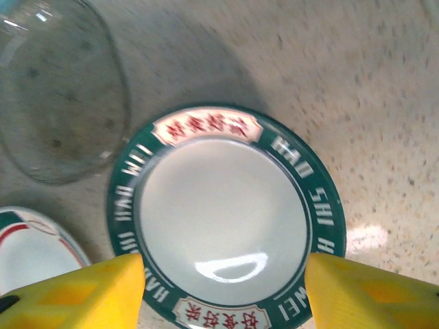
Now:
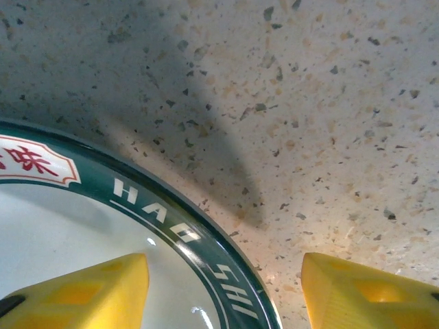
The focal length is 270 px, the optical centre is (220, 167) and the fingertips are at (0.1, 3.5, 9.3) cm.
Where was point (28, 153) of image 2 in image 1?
[241, 122]
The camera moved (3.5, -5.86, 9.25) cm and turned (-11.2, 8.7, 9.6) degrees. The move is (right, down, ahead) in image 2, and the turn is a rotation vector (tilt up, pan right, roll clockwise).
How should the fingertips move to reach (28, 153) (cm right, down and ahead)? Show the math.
Match in image 1: (241, 122)
Lens distortion: small
With the camera's turn undone = (241, 122) rotated by (11.2, -8.7, -9.6) degrees = (187, 66)
Shift in x = 187 - 28 = 159 px
Pixels from centre = 187 - 220 = -33 px
Depth = (focal length × move right - pixels from centre × move ahead) / shift = (270 × 3.5 - (-33) × 9.25) / 159 = (945 - (-305.25)) / 159 = 1250.25 / 159 = 7.9 cm
Right of the camera = (x - centre x) × depth / focal length = (28 - 220) × 7.9 / 270 = -5.6 cm
Down from the camera = (y - centre y) × depth / focal length = (153 - 167) × 7.9 / 270 = -0.4 cm
Offset = (right, down, depth) - fingertips = (-5.6, -0.4, 7.9) - (0.1, 3.5, 9.3) = (-5.7, -3.9, -1.4) cm
Between the fingers? no
